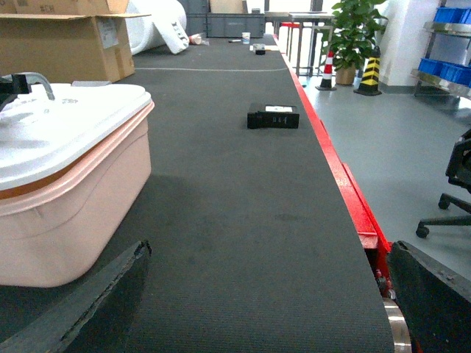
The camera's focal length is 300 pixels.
The distance from the camera to the box at x=67, y=220 is 29.3 centimeters.
Centering the tool tip on the box at x=67, y=220 calls for a sideways translation of 18.5 centimeters to the left.
